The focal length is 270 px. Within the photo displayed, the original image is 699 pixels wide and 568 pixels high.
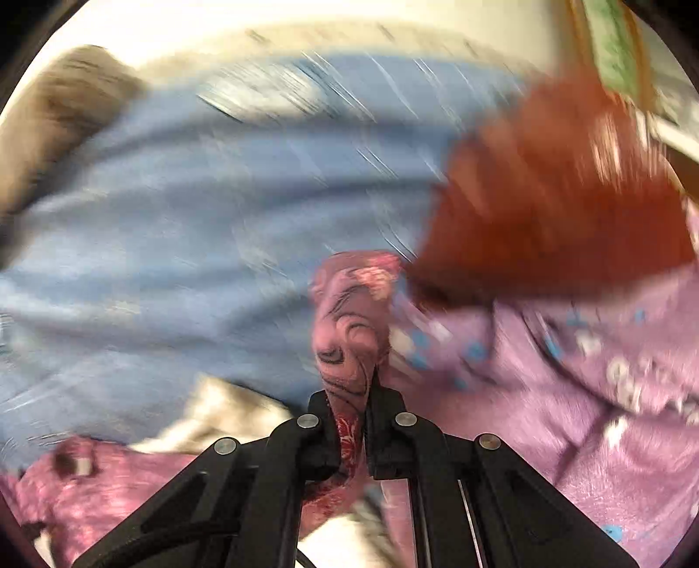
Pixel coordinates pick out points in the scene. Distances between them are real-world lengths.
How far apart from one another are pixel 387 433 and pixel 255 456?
0.044 m

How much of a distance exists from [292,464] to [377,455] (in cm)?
2.6

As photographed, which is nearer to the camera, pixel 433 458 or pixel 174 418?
pixel 433 458

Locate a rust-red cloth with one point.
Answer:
[555,195]

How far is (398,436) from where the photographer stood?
78 mm

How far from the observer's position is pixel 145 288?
0.192 metres

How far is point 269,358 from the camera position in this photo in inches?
9.00

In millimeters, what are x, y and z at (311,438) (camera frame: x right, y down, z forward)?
(-12, 47, 78)

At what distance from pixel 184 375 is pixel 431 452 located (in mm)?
237

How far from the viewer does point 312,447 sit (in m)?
0.078

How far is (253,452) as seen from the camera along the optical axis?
2.80 inches

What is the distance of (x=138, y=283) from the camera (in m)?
0.190

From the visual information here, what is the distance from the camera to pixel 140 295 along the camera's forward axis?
19.1 centimetres

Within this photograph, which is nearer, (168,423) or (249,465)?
(249,465)

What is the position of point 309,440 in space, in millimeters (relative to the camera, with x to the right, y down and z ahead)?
(-13, 47, 78)

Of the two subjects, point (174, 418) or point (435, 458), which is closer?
point (435, 458)

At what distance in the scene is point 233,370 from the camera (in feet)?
0.729

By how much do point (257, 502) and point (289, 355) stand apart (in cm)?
18.5
